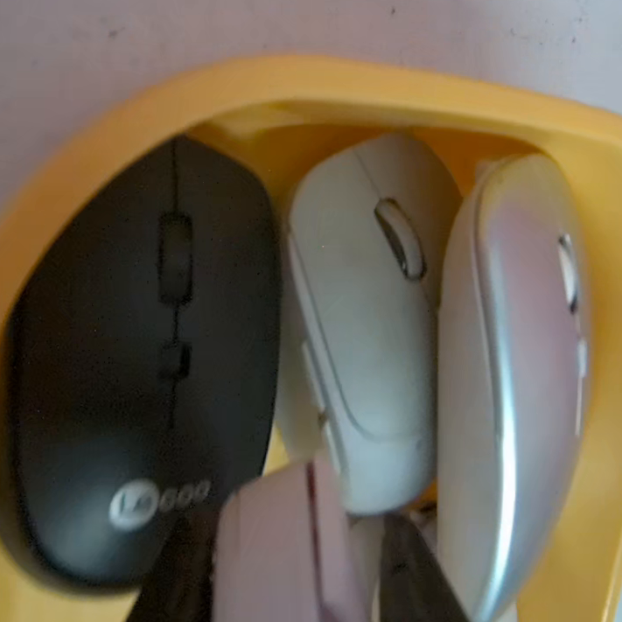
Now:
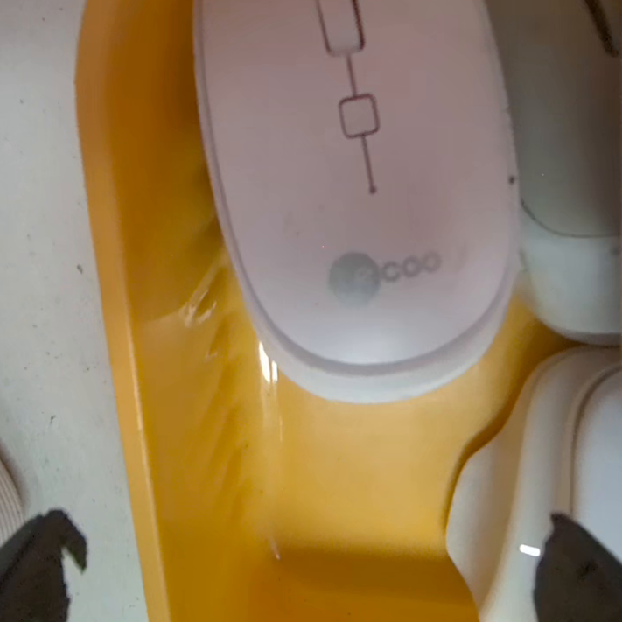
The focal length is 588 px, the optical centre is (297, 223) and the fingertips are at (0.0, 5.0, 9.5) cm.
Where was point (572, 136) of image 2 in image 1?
[387, 355]
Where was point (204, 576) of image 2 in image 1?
out of view
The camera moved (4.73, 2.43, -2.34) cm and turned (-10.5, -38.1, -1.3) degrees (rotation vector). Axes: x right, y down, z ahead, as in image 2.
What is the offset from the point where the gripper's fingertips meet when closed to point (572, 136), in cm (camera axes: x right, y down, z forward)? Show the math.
Match in image 1: (387, 355)
Lens distortion: small
Corrected for the turn = (387, 355) rotated by (10.5, 38.1, 1.3) degrees = (907, 281)
Parallax in x = 907 − 572 = 335 px
Pixels from centre = 907 − 297 = 610 px
Depth = (focal length × move right − pixels from centre × move ahead) / parallax = (588 × 4.73 − 610 × (-2.34)) / 335 = (2781.24 − (-1427.4)) / 335 = 4208.64 / 335 = 12.6 cm
Right of the camera = (x − centre x) × depth / focal length = (572 − 297) × 12.6 / 588 = 5.9 cm
Down from the camera = (y − centre y) × depth / focal length = (136 − 223) × 12.6 / 588 = -1.9 cm
From the fingertips = (right, down, depth) − fingertips = (5.9, -1.9, 12.6) − (0.0, 5.0, 9.5) = (5.9, -6.9, 3.1) cm
If I closed now, would that point be between the fingertips? no
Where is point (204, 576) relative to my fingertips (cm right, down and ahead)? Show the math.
Match in image 1: out of view, so can't triangulate
Depth by eye ≈ 16.3 cm
Right of the camera ≈ -2.6 cm
Down from the camera ≈ 9.2 cm
From the fingertips = (right, down, depth) − fingertips = (-2.6, 9.2, 16.3) − (0.0, 5.0, 9.5) = (-2.6, 4.2, 6.8) cm
If I closed now, would that point be between the fingertips? no
